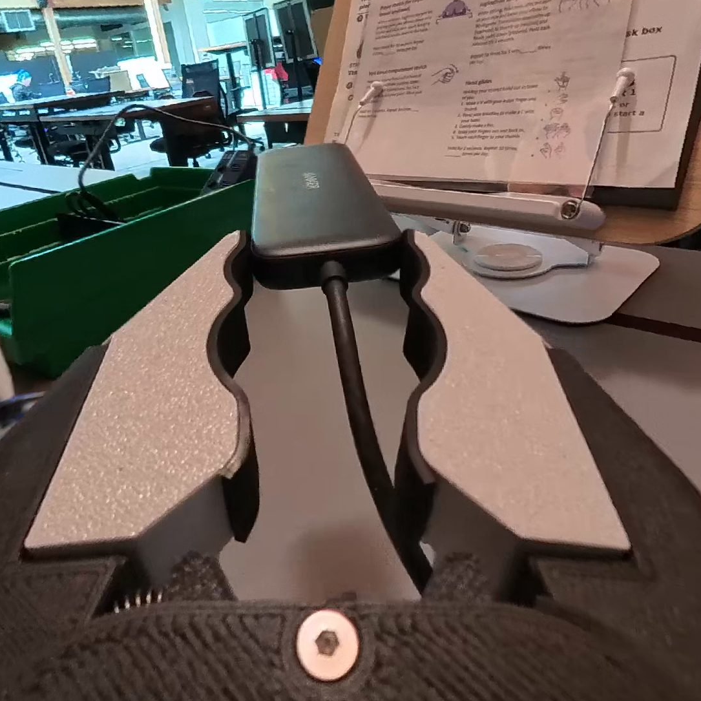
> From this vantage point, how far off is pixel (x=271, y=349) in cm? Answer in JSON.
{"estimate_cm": 41.4}
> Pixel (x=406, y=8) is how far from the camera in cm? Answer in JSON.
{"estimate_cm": 40.4}
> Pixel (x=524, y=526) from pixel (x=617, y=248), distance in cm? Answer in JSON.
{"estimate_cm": 51.4}
